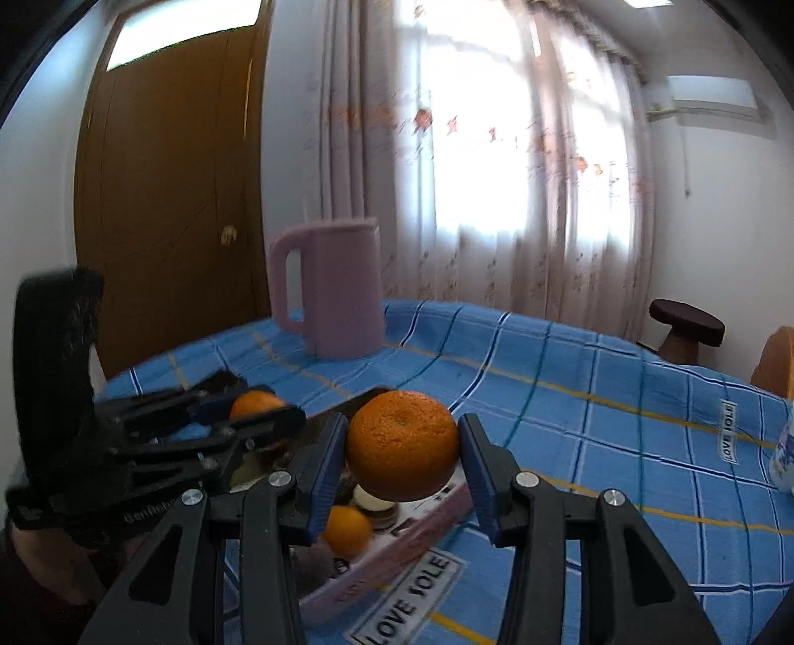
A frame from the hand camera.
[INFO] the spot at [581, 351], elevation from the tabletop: 4.4 cm.
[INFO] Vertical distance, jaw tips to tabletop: 12.8 cm.
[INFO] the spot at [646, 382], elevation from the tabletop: 3.4 cm.
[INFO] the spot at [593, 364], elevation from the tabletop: 3.6 cm.
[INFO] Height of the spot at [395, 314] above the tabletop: 3.2 cm.
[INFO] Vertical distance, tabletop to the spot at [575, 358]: 3.6 cm.
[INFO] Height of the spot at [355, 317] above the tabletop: 6.1 cm.
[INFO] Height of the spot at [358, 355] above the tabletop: 0.0 cm.
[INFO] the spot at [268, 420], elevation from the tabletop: 12.3 cm.
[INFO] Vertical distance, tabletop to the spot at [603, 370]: 3.3 cm.
